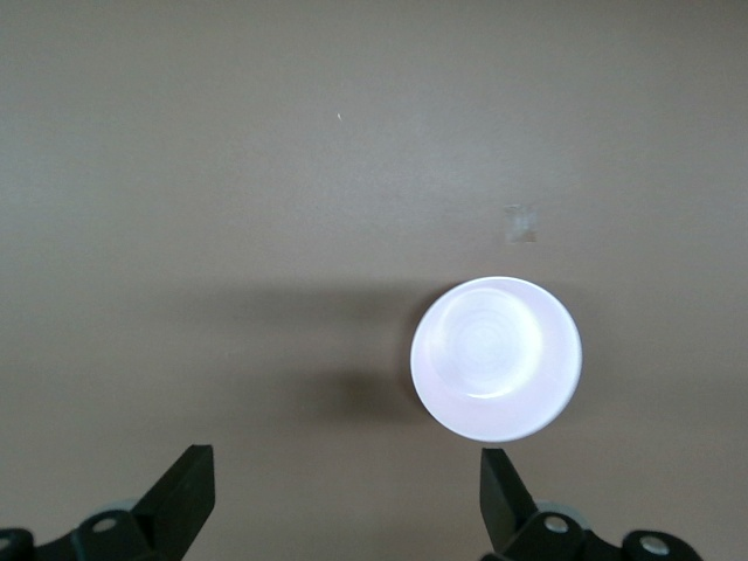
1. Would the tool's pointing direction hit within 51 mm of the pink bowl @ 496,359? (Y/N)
N
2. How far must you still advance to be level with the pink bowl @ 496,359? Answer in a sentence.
Depth-wise, along the approach, the pink bowl @ 496,359 lies in front of the fingers by 199 mm.
